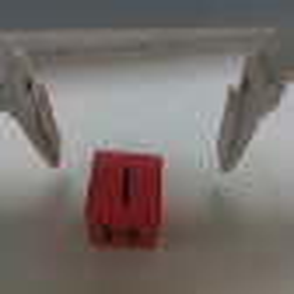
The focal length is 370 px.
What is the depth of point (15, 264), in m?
0.192
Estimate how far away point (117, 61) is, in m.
0.274
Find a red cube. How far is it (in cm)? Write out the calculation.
Pixel: (124, 208)
Edge pixels: (89, 199), (159, 199)
Apparent size = 159 - 89 = 70 px
Real size ≈ 3.3 cm
Distance = focal length × real size / apparent size = 370 × 3.3 / 70 = 17.4 cm
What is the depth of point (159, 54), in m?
0.281
